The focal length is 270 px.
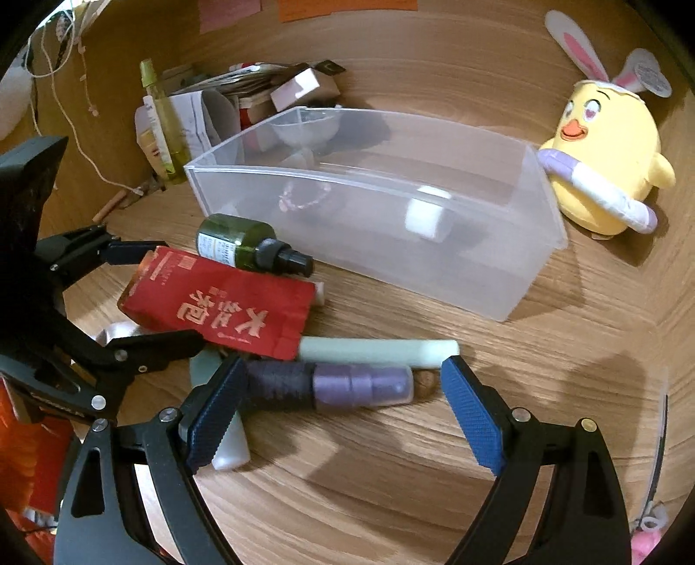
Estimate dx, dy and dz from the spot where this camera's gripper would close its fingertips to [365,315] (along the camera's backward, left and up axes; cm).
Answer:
(-3.6, -1.3, 2.0)

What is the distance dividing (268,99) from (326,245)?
0.282 meters

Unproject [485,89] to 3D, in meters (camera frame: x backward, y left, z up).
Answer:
(-0.240, -0.186, 0.260)

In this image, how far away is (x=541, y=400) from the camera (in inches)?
4.46

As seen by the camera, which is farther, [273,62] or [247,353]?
[273,62]

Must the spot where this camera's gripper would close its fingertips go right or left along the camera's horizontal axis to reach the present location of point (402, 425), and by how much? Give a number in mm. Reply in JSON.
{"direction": "right", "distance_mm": 29}

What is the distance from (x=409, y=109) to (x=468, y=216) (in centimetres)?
30.1

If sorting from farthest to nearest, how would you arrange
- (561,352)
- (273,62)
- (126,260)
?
(273,62), (126,260), (561,352)

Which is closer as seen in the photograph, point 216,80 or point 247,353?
point 247,353

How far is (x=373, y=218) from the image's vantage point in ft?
0.462

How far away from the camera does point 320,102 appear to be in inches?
12.27

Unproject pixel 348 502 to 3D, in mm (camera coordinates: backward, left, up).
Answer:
(-96, -2, -100)

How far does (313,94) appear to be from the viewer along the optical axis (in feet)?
0.937

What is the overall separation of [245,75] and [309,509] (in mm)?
412

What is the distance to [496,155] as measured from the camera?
201 mm

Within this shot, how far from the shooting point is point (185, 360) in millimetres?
151

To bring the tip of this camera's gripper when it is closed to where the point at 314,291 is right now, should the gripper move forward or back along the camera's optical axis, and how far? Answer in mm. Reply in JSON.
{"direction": "forward", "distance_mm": 31}

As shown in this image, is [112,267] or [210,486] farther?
[112,267]

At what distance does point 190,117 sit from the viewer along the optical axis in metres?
0.265

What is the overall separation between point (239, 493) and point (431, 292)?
0.162m

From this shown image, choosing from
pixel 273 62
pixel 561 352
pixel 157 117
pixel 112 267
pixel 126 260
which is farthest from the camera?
pixel 273 62

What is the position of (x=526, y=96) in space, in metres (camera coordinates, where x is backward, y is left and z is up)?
(-0.217, -0.238, 0.249)

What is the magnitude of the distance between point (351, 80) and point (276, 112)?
4.69 inches

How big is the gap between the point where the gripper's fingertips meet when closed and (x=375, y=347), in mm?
18

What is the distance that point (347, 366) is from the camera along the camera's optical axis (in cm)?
12.3

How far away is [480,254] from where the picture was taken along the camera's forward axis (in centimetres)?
12.3

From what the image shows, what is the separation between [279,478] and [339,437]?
38 mm
